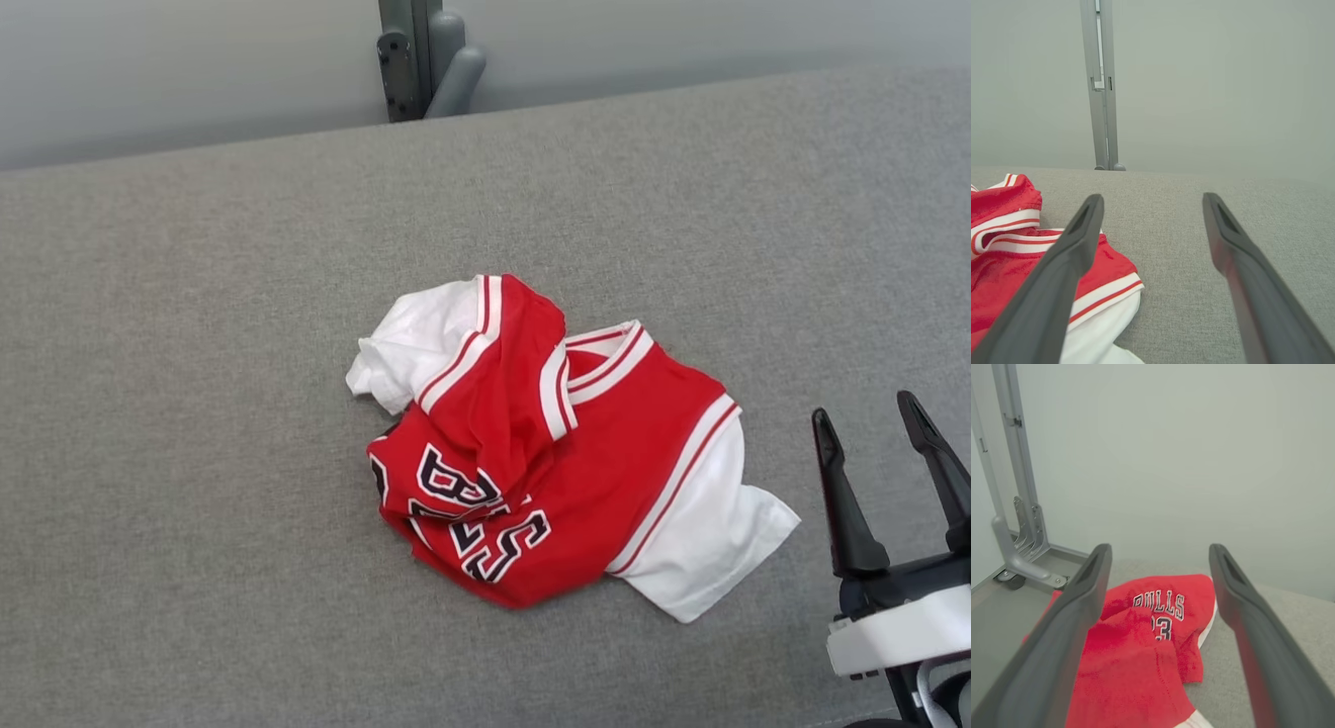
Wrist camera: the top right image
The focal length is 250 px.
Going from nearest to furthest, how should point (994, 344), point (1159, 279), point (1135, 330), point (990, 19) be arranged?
point (994, 344) → point (1135, 330) → point (1159, 279) → point (990, 19)

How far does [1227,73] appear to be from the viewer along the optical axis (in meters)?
0.660

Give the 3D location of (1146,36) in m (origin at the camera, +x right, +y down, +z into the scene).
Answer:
(-0.015, -0.372, 0.628)

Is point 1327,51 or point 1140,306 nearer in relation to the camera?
point 1140,306

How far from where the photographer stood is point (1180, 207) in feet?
1.173

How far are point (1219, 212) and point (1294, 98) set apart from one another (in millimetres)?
724

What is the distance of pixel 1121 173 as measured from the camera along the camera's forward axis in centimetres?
45.8

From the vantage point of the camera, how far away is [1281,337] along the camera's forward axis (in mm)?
57

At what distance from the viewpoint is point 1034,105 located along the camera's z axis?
70.7cm

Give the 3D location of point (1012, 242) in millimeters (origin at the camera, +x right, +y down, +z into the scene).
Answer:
(-127, 54, 218)

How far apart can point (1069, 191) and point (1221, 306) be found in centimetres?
26.9

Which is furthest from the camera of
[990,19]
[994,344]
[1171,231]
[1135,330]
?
[990,19]

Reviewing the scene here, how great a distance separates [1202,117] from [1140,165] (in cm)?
24.0

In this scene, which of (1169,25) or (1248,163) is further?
(1248,163)

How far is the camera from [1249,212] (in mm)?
359

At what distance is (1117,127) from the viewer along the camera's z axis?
745mm

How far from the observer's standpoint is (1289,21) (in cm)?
59.6

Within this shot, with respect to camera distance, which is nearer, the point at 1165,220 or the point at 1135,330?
the point at 1135,330

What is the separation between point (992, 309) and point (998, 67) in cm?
71.0

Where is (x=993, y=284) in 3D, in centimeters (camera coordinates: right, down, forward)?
(-12.8, 8.2, 19.2)

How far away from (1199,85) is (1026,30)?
0.475 metres

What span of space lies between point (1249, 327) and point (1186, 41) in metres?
0.691

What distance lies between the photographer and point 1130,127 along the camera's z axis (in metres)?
0.743
